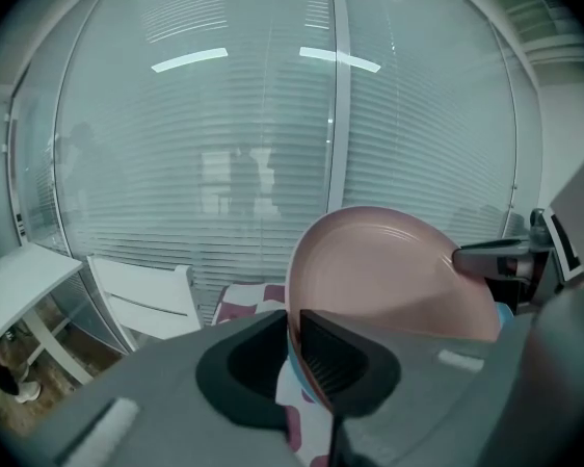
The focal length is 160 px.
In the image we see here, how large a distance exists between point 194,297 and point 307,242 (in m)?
0.265

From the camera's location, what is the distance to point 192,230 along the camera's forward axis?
1.149ft

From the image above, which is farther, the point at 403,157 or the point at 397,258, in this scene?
the point at 403,157

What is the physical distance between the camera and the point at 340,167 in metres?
0.307

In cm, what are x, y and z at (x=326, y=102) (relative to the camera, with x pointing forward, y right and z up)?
(26.7, 7.3, 27.4)

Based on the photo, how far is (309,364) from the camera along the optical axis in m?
0.091

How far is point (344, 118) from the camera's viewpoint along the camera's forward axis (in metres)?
0.273

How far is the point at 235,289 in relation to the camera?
1.106 feet

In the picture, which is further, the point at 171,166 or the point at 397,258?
the point at 171,166

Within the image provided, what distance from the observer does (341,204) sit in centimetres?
33.3

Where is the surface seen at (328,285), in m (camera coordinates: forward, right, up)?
(0.145, 0.036, -0.050)

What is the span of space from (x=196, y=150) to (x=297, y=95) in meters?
0.240

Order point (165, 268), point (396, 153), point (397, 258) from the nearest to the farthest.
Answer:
point (397, 258), point (396, 153), point (165, 268)

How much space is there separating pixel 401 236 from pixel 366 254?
7.0 centimetres

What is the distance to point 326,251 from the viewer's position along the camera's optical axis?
0.160 meters

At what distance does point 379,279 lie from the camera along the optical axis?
154mm

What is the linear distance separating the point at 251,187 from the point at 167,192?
206mm

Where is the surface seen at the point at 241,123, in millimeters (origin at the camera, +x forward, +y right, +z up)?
(272, -102, 224)

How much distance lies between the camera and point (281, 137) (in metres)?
0.291

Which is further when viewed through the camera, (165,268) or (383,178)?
(165,268)

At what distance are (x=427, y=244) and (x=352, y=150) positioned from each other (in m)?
0.248

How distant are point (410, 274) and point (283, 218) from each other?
0.899 ft

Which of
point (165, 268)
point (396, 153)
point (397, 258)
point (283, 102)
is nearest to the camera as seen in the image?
point (397, 258)
